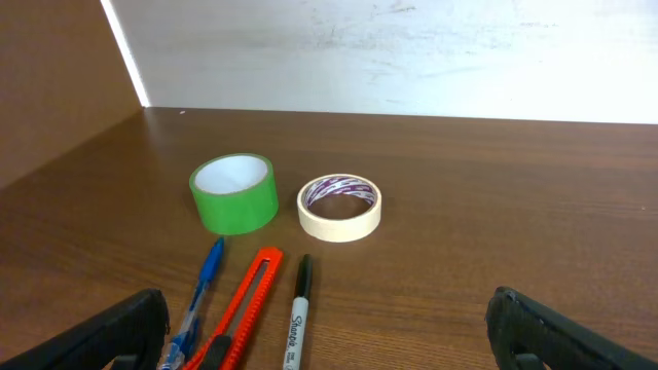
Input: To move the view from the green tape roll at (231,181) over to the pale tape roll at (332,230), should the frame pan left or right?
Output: right
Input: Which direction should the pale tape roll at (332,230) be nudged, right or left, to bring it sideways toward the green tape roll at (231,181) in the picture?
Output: left
